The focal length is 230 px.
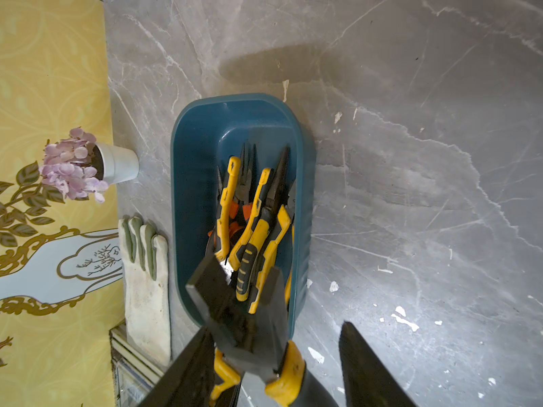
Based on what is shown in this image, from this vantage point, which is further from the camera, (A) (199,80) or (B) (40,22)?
(B) (40,22)

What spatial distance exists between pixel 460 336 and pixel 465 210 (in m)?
0.107

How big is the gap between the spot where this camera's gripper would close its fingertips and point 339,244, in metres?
0.169

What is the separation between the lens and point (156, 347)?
448 mm

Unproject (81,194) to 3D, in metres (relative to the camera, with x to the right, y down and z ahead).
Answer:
(-0.285, -0.012, 0.345)

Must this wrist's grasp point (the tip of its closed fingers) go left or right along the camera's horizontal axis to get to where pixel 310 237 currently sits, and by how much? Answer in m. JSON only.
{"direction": "right", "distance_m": 0.044}

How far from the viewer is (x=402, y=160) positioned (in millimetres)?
208

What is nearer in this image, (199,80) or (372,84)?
(372,84)

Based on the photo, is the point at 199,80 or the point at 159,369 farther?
the point at 159,369

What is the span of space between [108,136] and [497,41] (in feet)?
1.899

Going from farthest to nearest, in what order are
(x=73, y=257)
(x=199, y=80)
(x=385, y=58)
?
(x=73, y=257) > (x=199, y=80) > (x=385, y=58)

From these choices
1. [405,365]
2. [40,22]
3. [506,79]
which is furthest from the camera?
[40,22]

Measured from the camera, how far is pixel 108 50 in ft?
1.414

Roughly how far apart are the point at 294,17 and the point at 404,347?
13.20 inches

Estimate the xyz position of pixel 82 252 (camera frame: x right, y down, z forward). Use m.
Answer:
(-0.387, 0.094, 0.472)

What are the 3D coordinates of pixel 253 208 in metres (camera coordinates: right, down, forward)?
(-0.019, 0.006, 0.254)

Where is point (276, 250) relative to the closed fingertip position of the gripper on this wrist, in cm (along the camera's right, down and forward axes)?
(0.4, -0.3, 16.0)

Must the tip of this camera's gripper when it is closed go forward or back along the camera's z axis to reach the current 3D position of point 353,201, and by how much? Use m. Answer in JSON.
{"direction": "forward", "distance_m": 0.139}

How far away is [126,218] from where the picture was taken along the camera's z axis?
0.460m

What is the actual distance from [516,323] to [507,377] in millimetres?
46

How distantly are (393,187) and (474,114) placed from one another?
0.077 m

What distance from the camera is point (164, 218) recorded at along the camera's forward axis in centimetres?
39.7

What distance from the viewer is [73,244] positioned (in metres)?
0.456

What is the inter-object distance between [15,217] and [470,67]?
0.630 metres

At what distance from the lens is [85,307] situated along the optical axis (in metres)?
0.494

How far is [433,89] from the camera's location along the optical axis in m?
0.191

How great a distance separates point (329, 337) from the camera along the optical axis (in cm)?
26.6
